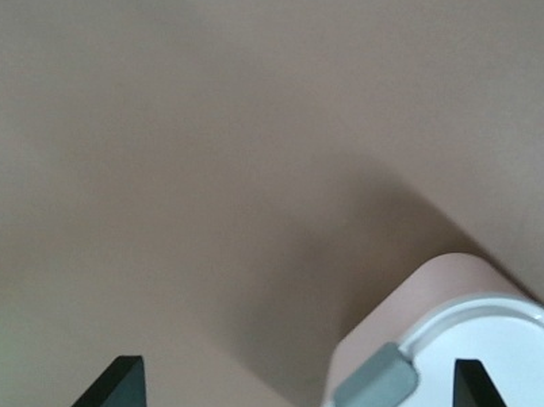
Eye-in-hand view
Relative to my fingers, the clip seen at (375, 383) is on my right.
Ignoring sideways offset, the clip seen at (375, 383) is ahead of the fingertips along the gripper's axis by 7.3 inches.
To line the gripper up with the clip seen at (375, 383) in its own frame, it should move 1.6 inches right and 3.5 inches down.
